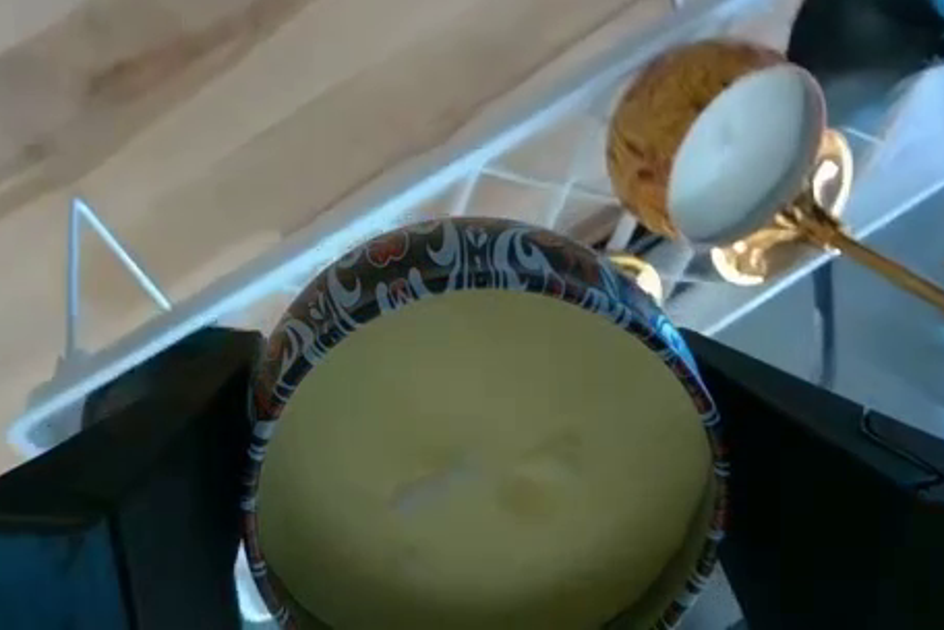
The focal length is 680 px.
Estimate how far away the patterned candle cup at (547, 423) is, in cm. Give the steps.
Physical size ≈ 5.7 cm
Edges: (255, 423), (717, 423)
Size in pixels = 717 − 255 = 462 px
Distance = focal length × physical size ÷ size in pixels = 680 × 5.7 ÷ 462 = 8.4 cm
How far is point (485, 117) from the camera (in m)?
0.371
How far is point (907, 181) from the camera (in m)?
0.288
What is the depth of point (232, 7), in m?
0.295
